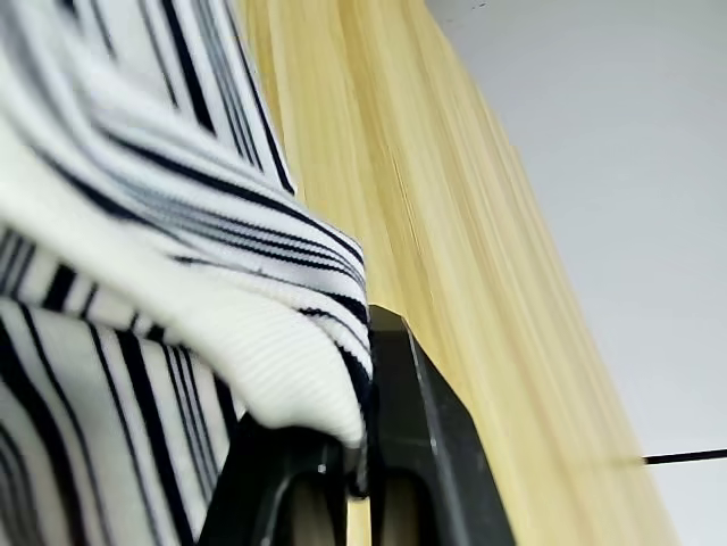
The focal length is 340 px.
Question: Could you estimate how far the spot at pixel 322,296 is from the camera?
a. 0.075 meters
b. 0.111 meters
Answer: a. 0.075 meters

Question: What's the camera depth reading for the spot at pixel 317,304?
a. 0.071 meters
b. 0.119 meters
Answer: a. 0.071 meters

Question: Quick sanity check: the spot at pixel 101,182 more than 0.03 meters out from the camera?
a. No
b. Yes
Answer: b. Yes

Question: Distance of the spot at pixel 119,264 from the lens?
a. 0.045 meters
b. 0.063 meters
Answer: b. 0.063 meters

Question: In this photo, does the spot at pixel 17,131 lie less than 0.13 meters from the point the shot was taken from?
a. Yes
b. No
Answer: a. Yes

